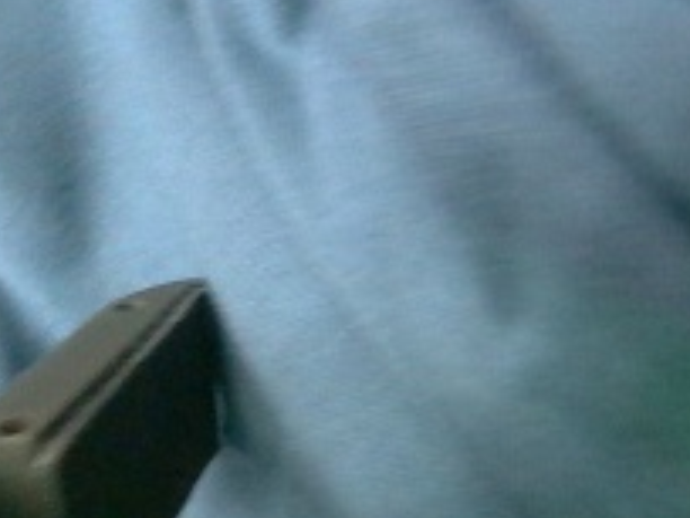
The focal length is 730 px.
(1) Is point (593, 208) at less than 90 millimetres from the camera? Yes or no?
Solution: Yes.
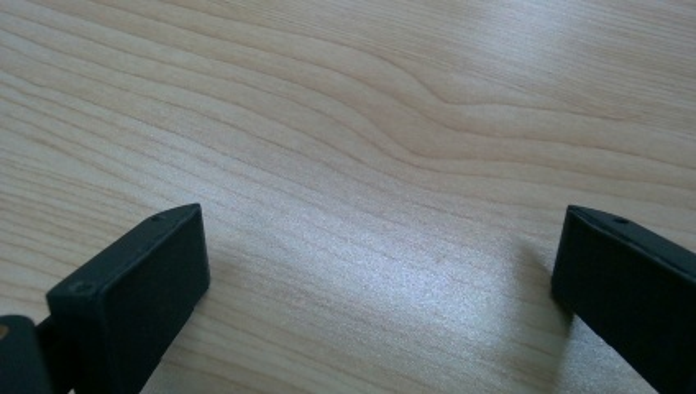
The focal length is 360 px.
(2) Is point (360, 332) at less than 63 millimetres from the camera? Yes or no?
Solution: No.
